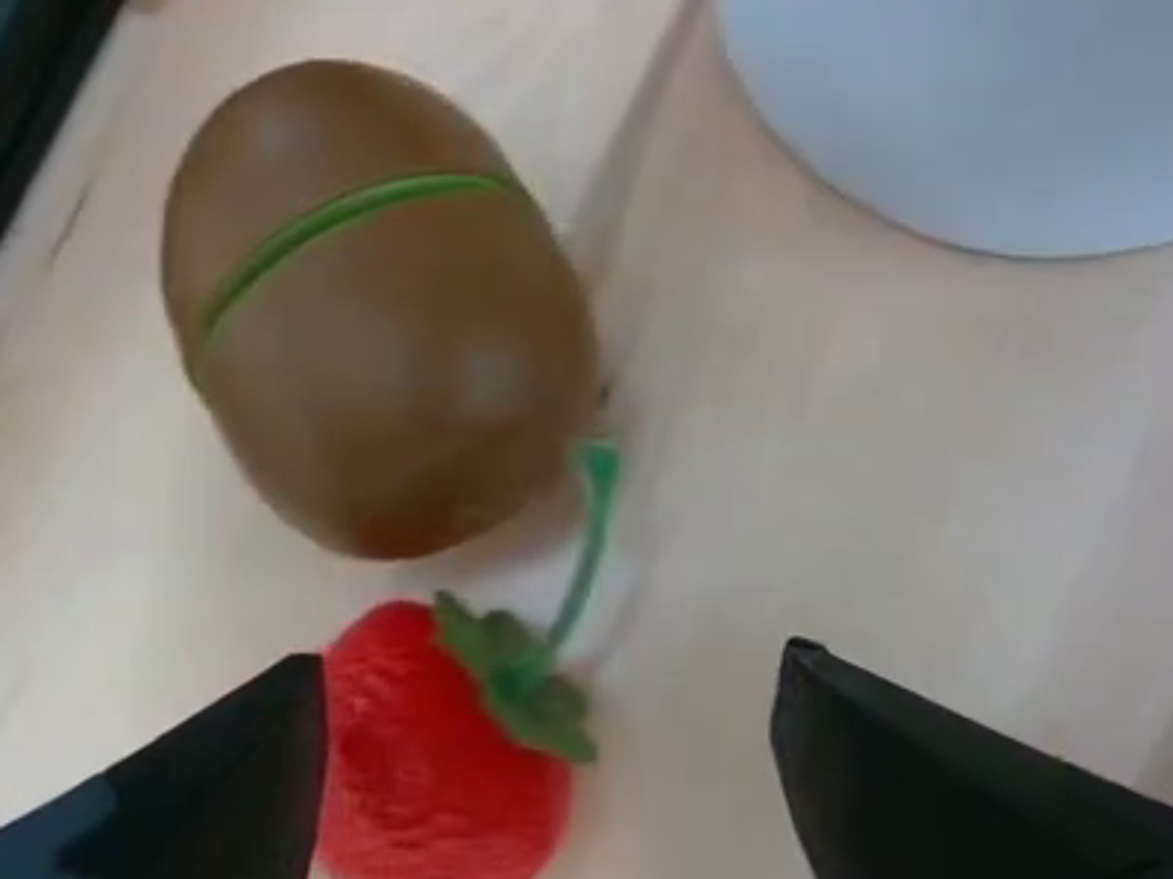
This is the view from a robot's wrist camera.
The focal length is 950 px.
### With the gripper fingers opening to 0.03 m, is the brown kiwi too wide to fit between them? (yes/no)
Yes.

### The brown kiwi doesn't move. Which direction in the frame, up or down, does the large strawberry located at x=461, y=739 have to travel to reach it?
Up.

